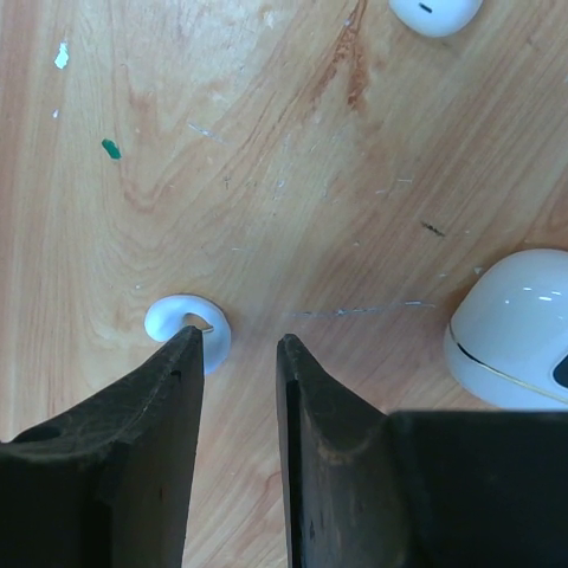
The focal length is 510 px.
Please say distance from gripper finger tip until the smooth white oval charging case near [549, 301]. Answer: 8.1 centimeters.
